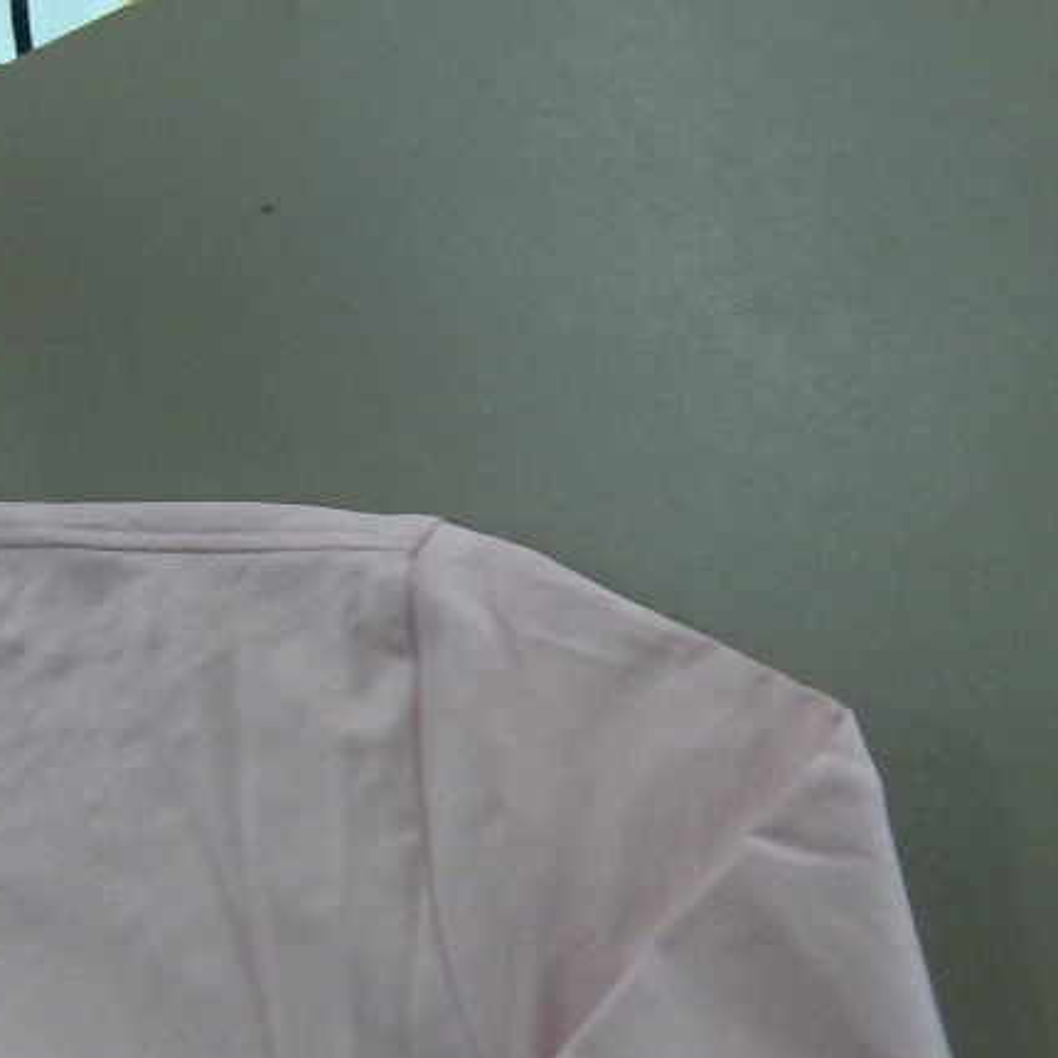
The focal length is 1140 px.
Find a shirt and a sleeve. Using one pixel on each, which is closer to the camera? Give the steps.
Shirt: pixel (151, 837), depth ≈ 23.3 cm
Sleeve: pixel (677, 928), depth ≈ 18.5 cm
Comparison: 18.5 < 23.3
Closer to the camera: sleeve
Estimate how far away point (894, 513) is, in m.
0.220
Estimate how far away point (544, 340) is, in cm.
24.6
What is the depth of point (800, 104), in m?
0.248
